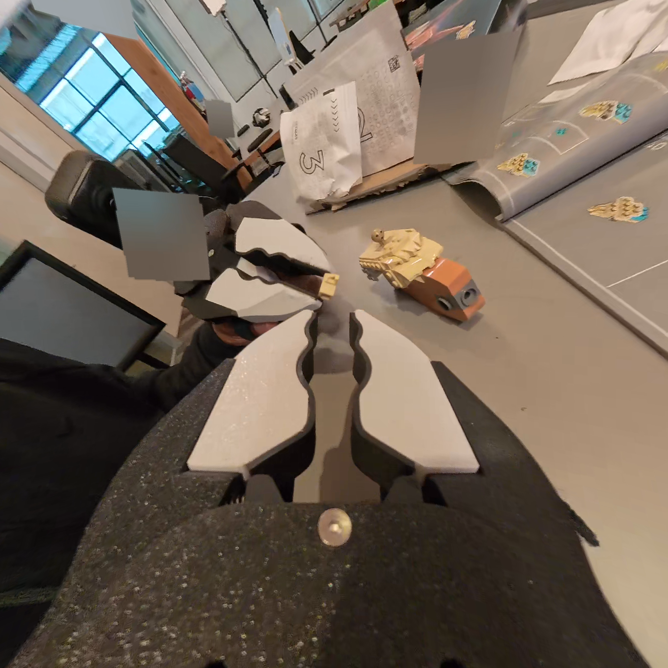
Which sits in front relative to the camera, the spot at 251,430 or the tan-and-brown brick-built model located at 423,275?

spot at 251,430

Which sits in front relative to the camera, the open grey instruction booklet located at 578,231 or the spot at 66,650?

spot at 66,650

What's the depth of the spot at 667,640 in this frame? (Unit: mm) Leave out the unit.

95

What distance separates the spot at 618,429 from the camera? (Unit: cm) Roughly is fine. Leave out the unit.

13

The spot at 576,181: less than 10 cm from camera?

No

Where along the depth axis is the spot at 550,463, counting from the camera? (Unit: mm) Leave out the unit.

135

